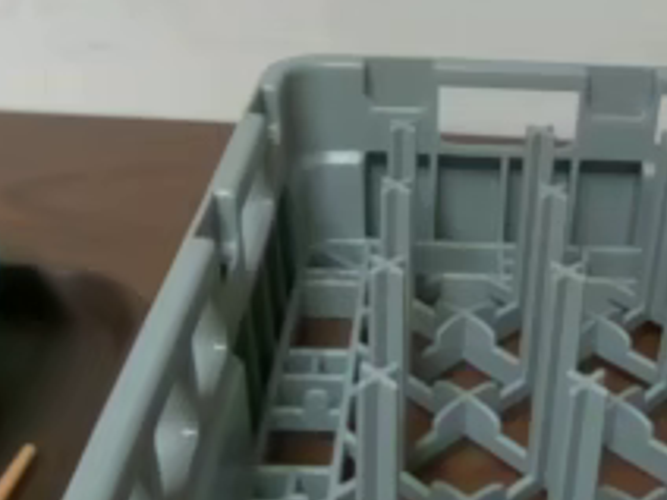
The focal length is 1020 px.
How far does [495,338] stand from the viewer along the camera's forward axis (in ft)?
1.314

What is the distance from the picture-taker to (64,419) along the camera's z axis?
1.267 feet

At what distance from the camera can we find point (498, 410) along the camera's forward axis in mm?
373

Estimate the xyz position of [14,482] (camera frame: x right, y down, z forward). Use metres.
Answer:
(-0.102, 0.077, 0.350)

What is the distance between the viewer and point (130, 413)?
0.231 metres

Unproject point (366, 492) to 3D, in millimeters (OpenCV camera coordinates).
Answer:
(11, 74, 312)

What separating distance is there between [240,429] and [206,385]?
41 mm

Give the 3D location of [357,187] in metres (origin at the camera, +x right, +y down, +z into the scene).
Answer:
(0.012, -0.027, 0.444)

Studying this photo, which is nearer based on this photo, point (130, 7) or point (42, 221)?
point (42, 221)

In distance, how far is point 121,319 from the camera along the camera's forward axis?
443 mm

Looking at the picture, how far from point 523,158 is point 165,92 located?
279 mm

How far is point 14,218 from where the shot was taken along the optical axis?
0.528 metres

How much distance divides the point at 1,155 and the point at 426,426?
0.327 meters

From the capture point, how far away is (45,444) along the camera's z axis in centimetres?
37.4

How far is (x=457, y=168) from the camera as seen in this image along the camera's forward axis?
436 millimetres

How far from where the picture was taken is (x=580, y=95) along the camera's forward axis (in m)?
0.420

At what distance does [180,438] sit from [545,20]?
1.244 ft

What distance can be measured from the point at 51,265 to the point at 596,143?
0.822 feet

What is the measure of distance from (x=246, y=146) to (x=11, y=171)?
26.0 centimetres
